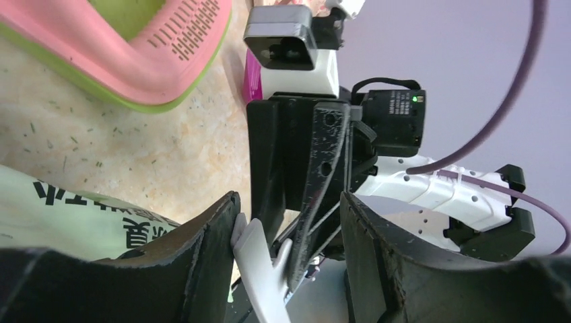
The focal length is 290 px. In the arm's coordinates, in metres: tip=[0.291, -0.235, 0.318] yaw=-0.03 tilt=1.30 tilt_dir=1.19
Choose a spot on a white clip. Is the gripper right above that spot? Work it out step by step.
White clip: pixel (262, 274)
Where the gripper would land: (153, 212)
Error right in the image ≈ 0.002 m
Error up in the image ≈ -0.039 m
Image right, in the arm's axes = (cos(yaw), sin(yaw)) = (cos(-0.03), sin(-0.03)) = (1.000, -0.030)
Image up, in the arm's axes = (-sin(yaw), cos(yaw)) = (0.030, 1.000)
Move = error right × image right + error up × image up = 0.002 × (1.000, -0.030) + (-0.039) × (0.030, 1.000) = (0.001, -0.039) m
Target = tip + move = (0.291, -0.235) + (0.001, -0.039) = (0.292, -0.274) m
Distance to move = √(0.001² + (-0.039)²) = 0.039 m
Lined up (within 0.02 m)? 0.039 ≥ 0.02, so no
